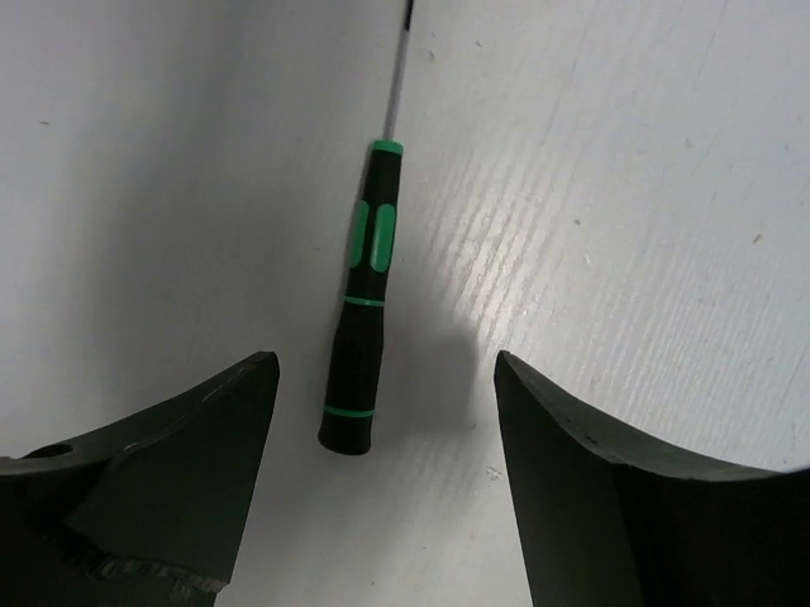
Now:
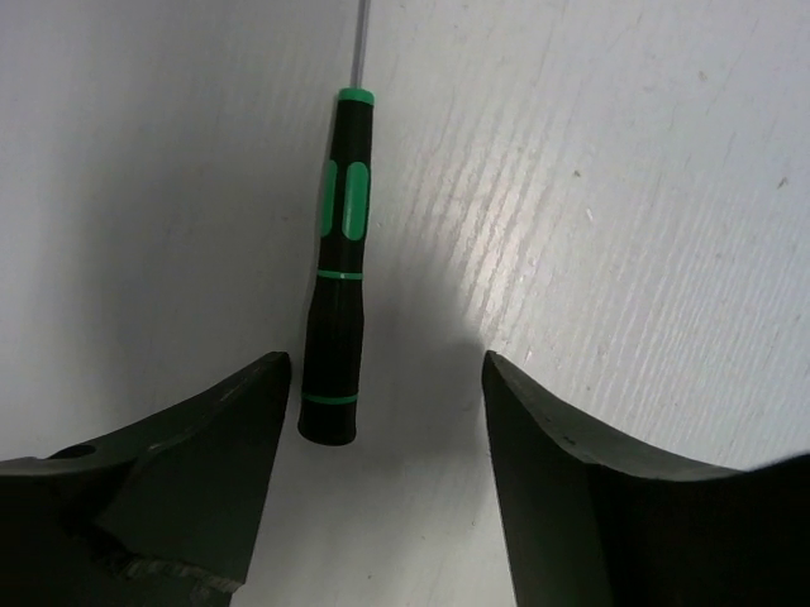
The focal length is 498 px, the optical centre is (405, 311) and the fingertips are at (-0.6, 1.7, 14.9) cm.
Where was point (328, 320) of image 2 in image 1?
[352, 342]
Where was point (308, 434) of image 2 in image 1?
[328, 444]
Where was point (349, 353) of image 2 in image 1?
[369, 372]
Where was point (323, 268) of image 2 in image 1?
[350, 295]
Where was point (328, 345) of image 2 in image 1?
[351, 364]
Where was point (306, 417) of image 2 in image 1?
[327, 428]
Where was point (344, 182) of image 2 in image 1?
[374, 221]
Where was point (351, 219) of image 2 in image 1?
[378, 253]
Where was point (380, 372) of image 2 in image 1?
[394, 391]
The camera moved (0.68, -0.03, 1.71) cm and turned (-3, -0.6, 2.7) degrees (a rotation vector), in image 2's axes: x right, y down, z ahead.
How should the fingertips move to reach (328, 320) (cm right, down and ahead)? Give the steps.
Match in image 1: (352, 342)
Lens distortion: small
Without the rotation = (352, 342) rotated by (3, 0.6, -2.7) degrees = (358, 318)
Parallax in x = 358 - 328 = 30 px
Pixels from centre = 358 - 405 = -47 px
Depth = (focal length × move right - pixels from centre × move ahead) / parallax = (498 × 0.68 - (-47) × 1.71) / 30 = (338.64 - (-80.37)) / 30 = 419.01 / 30 = 14.0 cm
Right of the camera = (x - centre x) × depth / focal length = (328 - 405) × 14.0 / 498 = -2.2 cm
Down from the camera = (y - centre y) × depth / focal length = (320 - 311) × 14.0 / 498 = 0.3 cm
Offset = (right, down, depth) - fingertips = (-2.2, 0.3, 14.0) - (-0.6, 1.7, 14.9) = (-1.6, -1.4, -0.9) cm
Between the fingers? maybe
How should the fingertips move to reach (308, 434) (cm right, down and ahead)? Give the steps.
Match in image 1: (328, 444)
Lens distortion: small
Without the rotation = (328, 444) rotated by (3, 0.6, -2.7) degrees = (340, 420)
Parallax in x = 340 - 308 = 32 px
Pixels from centre = 340 - 405 = -65 px
Depth = (focal length × move right - pixels from centre × move ahead) / parallax = (498 × 0.68 - (-65) × 1.71) / 32 = (338.64 - (-111.15)) / 32 = 449.79 / 32 = 14.1 cm
Right of the camera = (x - centre x) × depth / focal length = (308 - 405) × 14.1 / 498 = -2.7 cm
Down from the camera = (y - centre y) × depth / focal length = (434 - 311) × 14.1 / 498 = 3.5 cm
Offset = (right, down, depth) - fingertips = (-2.7, 3.5, 14.1) - (-0.6, 1.7, 14.9) = (-2.1, 1.8, -0.8) cm
Between the fingers? maybe
